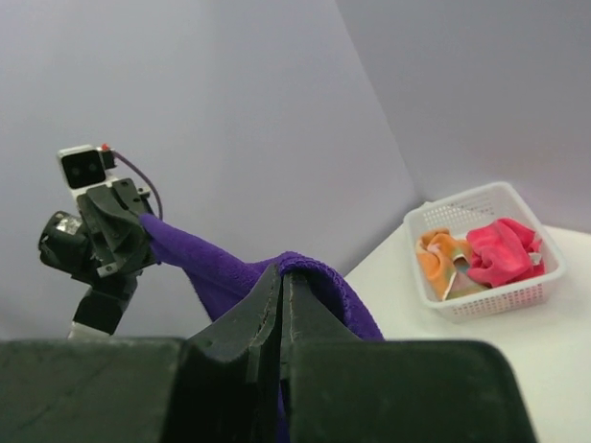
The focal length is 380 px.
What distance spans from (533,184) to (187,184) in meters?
0.774

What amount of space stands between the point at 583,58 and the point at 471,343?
77.9 cm

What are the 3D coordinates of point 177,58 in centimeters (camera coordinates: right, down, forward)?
(-24.5, -33.9, 78.8)

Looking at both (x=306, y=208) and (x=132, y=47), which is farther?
(x=306, y=208)

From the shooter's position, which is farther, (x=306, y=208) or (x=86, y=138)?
(x=306, y=208)

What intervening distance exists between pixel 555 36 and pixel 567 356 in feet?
1.752

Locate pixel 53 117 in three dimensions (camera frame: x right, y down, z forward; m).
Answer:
(-0.448, -0.193, 0.698)

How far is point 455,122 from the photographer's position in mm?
904

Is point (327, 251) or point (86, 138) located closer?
point (86, 138)

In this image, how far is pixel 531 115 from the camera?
73.7 centimetres

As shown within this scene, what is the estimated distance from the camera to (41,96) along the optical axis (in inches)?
26.95

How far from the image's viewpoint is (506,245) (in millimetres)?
759

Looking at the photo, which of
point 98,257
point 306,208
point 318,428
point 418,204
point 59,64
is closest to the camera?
point 318,428

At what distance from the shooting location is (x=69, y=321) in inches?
30.65

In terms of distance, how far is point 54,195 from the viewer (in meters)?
0.723

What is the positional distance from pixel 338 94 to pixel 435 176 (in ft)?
1.209

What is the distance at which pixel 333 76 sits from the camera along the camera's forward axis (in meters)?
0.985

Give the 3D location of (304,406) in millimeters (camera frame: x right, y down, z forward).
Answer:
(1, 15, 30)

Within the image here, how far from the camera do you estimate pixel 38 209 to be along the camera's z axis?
716 millimetres

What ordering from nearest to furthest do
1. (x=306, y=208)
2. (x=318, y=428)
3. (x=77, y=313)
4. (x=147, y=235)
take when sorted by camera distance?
(x=318, y=428)
(x=147, y=235)
(x=77, y=313)
(x=306, y=208)

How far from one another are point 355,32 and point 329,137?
278 millimetres

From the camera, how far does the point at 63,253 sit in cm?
46.0
